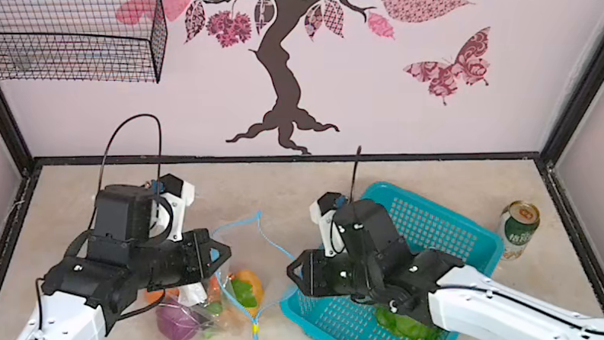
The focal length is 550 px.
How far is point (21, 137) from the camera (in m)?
1.204
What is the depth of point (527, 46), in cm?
108.3
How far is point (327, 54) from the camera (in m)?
1.089
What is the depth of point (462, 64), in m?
1.121
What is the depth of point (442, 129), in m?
1.221
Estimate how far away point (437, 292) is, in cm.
59.6
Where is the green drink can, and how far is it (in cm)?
(519, 221), 98.5 cm
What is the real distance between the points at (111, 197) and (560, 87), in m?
0.990
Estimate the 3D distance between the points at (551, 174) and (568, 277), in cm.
31.3
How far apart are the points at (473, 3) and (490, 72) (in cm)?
17.0
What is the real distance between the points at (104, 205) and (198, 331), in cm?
40.0
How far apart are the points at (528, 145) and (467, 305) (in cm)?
83.2
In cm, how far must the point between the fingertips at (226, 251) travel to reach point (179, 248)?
11.2
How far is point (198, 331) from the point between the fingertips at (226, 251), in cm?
21.1
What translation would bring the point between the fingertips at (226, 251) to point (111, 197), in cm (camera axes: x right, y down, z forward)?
-11.3, -7.3, -19.4
